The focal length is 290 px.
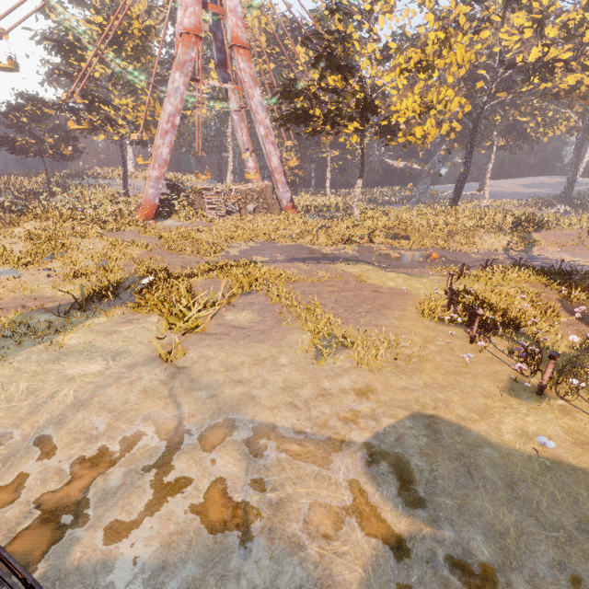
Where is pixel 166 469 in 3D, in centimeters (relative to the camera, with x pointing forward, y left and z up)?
(422, 184, -251)

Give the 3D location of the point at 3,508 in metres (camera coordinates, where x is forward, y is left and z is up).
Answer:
(3.64, 3.60, -2.65)

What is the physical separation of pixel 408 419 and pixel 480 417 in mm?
1363

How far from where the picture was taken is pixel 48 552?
127 inches

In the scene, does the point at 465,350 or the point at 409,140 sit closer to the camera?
the point at 465,350

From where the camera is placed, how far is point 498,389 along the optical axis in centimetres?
609

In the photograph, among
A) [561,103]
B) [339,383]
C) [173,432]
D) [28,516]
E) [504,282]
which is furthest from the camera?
[561,103]

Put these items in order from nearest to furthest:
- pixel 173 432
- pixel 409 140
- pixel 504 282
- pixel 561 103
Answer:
pixel 173 432, pixel 504 282, pixel 409 140, pixel 561 103

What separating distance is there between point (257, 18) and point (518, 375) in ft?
239

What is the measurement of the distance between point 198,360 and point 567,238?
97.9ft

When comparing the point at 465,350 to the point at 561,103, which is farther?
the point at 561,103

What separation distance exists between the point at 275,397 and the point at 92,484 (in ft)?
9.58

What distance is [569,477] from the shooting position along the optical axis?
14.0 feet

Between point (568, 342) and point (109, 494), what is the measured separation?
11.6m

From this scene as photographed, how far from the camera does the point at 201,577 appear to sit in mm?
3078

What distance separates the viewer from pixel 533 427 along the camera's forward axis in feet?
16.9

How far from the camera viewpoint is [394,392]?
591cm

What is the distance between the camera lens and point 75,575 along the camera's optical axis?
3.05 metres

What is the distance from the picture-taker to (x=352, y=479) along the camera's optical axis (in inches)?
163

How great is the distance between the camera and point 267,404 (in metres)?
5.38

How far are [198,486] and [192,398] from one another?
1.78 m

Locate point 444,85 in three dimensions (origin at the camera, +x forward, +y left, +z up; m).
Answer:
(19.81, -10.06, 14.09)

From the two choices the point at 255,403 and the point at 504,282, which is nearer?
the point at 255,403
